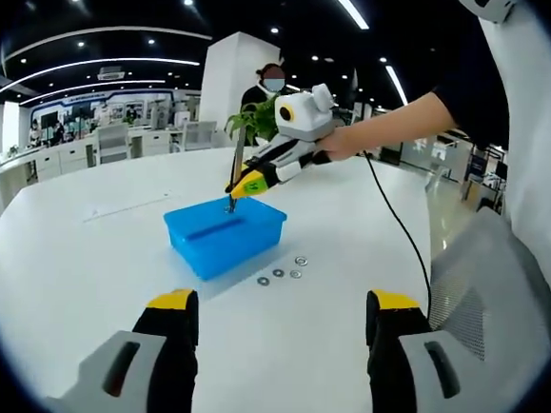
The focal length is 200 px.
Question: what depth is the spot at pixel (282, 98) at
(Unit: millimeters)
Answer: Maybe 256 mm.

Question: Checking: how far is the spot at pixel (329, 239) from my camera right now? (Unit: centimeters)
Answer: Close to 37.0 cm.

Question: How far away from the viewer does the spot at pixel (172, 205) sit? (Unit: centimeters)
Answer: 42.4 cm, roughly.

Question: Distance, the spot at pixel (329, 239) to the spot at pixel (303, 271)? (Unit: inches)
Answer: About 4.5 in apart.

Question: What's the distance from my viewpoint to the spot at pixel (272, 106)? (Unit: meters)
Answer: It's 0.693 m away.

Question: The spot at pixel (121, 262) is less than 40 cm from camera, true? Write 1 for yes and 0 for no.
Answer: 1

